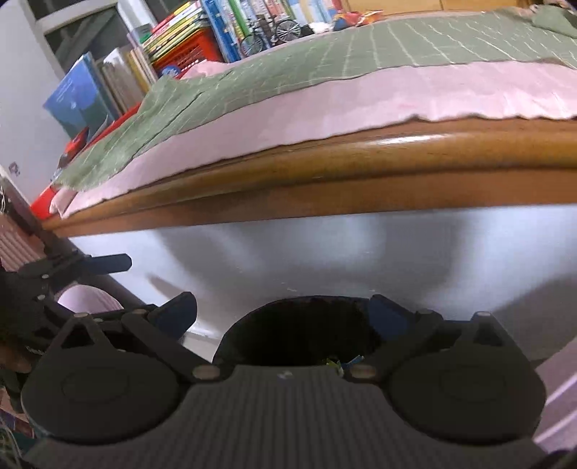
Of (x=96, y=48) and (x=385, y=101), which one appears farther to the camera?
(x=96, y=48)

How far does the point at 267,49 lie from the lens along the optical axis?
56.9 centimetres

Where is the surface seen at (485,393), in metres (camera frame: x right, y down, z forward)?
(0.044, 0.036, 0.038)

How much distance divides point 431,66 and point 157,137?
303mm

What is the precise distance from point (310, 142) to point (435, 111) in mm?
69

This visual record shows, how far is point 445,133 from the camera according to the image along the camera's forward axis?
0.10 meters

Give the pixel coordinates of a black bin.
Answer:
(299, 332)

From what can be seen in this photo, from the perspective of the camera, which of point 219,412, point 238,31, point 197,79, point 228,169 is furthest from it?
point 238,31

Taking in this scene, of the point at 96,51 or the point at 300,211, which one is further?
the point at 96,51

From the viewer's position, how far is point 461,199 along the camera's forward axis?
132 millimetres

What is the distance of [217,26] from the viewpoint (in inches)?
21.77

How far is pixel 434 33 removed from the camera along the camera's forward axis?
0.715ft

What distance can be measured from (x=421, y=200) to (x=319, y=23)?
22.64 inches

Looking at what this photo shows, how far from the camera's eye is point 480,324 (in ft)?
0.23

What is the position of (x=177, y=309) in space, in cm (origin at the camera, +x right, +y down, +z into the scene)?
(-4.6, 3.3, 10.3)

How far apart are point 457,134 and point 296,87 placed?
0.14m

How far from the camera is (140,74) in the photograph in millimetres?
598

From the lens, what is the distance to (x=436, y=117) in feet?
0.35
